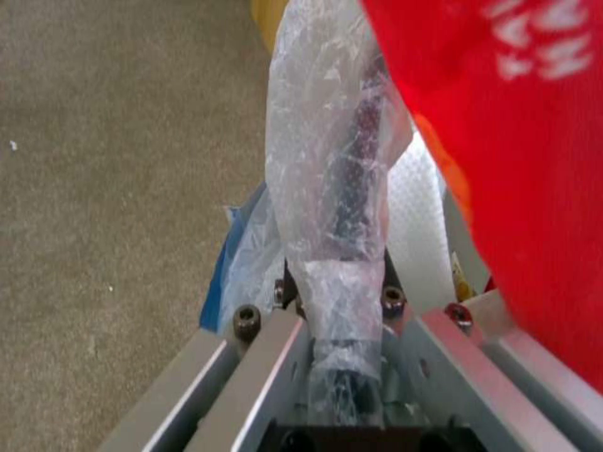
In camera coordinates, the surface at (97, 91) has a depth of 53.8 cm.
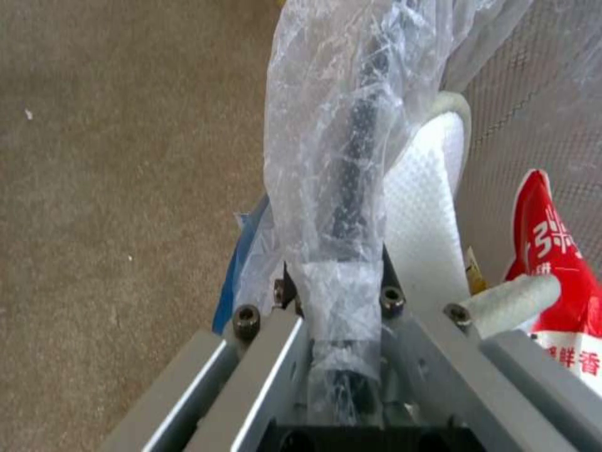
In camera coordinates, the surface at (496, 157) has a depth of 21.4 cm.
